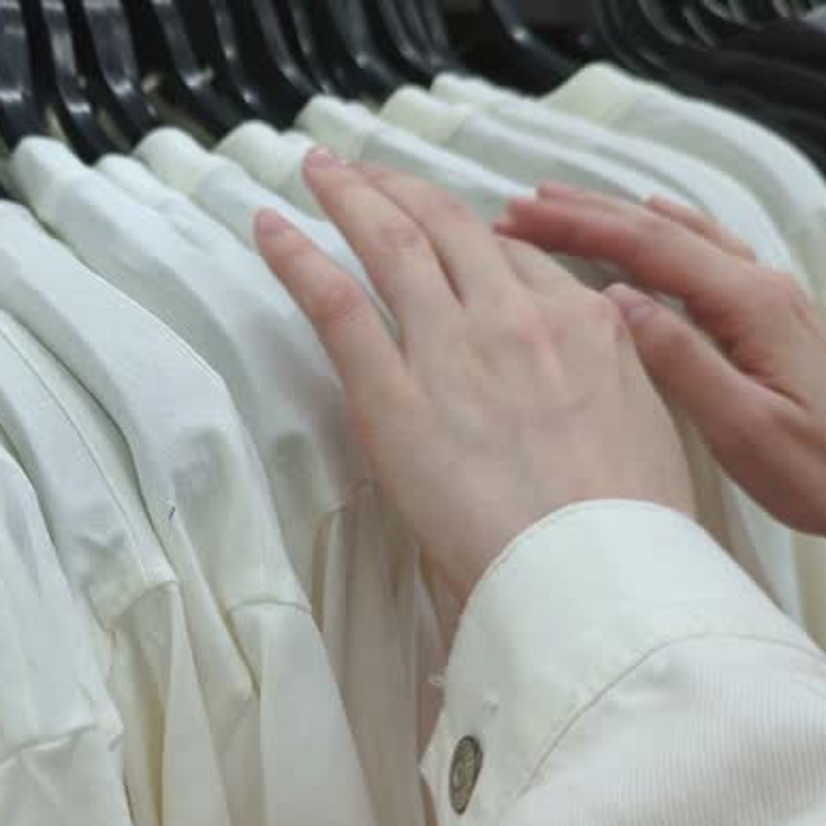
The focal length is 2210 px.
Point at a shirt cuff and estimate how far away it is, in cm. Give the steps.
Position in the image: (573, 645)
Edges: (427, 782), (701, 530)
Apparent size = √((701 − 427)² + (782 − 530)²) = 372 px
Real size ≈ 10.5 cm
Distance = focal length × real size / apparent size = 2210 × 10.5 / 372 = 62.4 cm
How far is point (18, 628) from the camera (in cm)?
61.2
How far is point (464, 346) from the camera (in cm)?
68.9
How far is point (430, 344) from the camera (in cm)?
69.0
